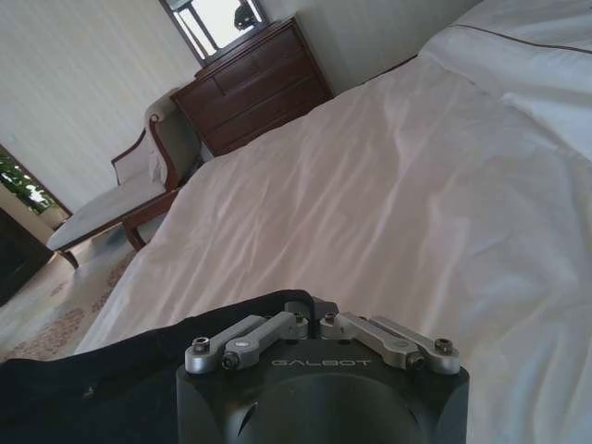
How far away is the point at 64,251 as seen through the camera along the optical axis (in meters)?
3.50

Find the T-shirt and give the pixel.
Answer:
(103, 389)

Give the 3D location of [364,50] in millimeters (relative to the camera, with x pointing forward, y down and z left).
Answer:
(3025, -1463, -611)

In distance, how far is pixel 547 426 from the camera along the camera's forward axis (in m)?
0.32

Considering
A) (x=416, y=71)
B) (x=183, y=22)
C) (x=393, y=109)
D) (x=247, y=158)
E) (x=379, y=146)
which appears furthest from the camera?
(x=183, y=22)

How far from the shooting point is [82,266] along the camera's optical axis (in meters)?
3.60

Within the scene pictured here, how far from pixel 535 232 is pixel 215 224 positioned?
30.97 inches

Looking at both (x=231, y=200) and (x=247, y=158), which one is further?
(x=247, y=158)

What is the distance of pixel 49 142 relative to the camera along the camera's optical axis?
12.050 feet

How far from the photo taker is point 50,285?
3714 millimetres

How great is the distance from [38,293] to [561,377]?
14.599ft

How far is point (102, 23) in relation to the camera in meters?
3.02

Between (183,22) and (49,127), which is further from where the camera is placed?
(49,127)

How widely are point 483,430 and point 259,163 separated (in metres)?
1.01

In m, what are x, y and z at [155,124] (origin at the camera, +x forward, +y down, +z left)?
(2.765, -0.768, 1.042)

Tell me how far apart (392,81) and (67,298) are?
323.9cm

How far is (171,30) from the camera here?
302.5 cm

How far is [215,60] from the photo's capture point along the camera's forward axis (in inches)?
116.00
